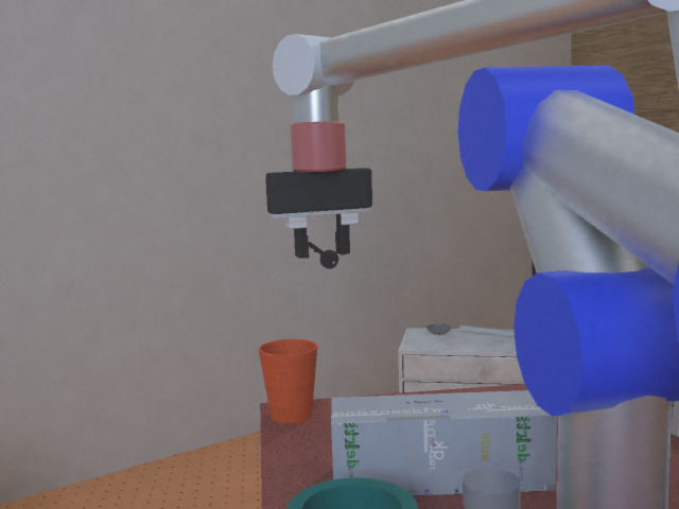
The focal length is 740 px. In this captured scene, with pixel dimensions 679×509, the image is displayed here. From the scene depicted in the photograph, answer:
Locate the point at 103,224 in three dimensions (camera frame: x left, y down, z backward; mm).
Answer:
(885, -113, -2762)

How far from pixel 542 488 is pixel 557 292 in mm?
314

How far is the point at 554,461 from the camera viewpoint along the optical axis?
66.6 cm

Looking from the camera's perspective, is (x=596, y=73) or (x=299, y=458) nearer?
(x=596, y=73)

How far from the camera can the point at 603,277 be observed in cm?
43.4

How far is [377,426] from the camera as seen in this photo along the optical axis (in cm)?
65.9

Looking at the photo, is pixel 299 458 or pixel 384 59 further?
pixel 384 59

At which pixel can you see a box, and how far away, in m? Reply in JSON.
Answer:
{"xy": [444, 439], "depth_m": 0.661}

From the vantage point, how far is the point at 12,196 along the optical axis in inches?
101.26

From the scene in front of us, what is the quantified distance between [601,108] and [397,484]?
387 mm

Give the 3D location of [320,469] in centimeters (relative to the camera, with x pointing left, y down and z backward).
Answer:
(1.8, 21.3, -73.1)

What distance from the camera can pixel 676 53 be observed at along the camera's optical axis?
2.087 ft

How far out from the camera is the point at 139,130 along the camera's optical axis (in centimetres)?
280.0

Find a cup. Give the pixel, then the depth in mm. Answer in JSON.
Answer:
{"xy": [289, 379], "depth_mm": 835}

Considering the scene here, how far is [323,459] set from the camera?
0.753 metres

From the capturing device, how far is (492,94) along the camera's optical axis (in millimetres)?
496

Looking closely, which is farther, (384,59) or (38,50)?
(38,50)

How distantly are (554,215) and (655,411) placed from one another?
0.132m
